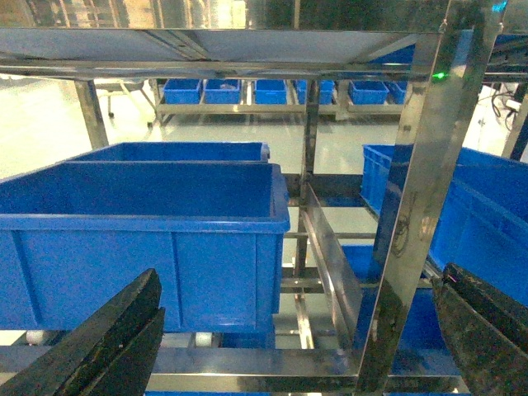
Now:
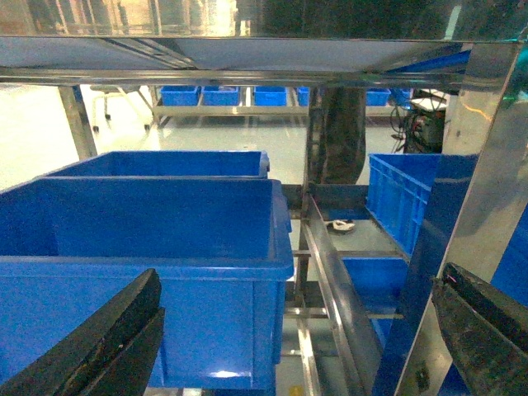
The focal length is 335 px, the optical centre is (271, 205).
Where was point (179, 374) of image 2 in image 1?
[192, 319]
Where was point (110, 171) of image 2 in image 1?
[121, 160]
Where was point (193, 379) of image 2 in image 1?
[204, 324]
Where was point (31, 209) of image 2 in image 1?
[55, 188]
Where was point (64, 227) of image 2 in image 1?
[83, 206]
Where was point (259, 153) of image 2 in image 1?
[260, 144]
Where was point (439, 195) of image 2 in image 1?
[399, 149]
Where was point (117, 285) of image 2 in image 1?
[142, 238]
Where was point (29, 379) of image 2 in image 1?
on the gripper
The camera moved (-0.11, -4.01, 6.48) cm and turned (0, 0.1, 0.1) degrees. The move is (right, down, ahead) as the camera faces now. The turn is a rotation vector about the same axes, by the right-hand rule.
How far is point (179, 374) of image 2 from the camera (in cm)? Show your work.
In image 1: (192, 319)
Lens distortion: small
Corrected for the turn = (192, 319) rotated by (0, -0.1, -0.1) degrees = (192, 319)
Shift in y = 319 - 374 = -55 px
Pixels from centre = 319 - 205 = 114 px
Depth = (focal length * move down - pixels from centre * move ahead) / shift = (335 * (-4.01) - 114 * 6.48) / (-55) = (-1343.35 - 738.72) / (-55) = -2082.07 / (-55) = 37.9 cm
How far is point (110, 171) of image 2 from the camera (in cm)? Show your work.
In image 1: (121, 160)
Lens distortion: small
Corrected for the turn = (121, 160) rotated by (0, -0.1, -0.1) degrees = (120, 160)
Shift in y = 160 - 171 = -11 px
Pixels from centre = 160 - 205 = -45 px
Depth = (focal length * move down - pixels from centre * move ahead) / shift = (335 * (-4.01) - (-45) * 6.48) / (-11) = (-1343.35 - (-291.6)) / (-11) = -1051.75 / (-11) = 95.6 cm
